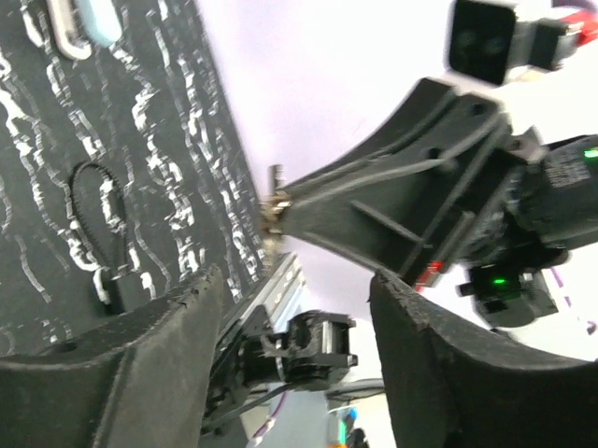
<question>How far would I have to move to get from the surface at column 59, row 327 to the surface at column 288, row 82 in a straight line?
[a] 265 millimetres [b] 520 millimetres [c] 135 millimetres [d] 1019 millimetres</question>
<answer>[b]</answer>
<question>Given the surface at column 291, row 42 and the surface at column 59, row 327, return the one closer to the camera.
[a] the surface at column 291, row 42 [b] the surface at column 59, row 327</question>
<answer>[b]</answer>
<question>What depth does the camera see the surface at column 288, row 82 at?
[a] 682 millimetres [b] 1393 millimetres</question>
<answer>[a]</answer>
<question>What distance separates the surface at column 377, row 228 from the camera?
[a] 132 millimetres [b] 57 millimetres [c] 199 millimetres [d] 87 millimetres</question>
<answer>[c]</answer>
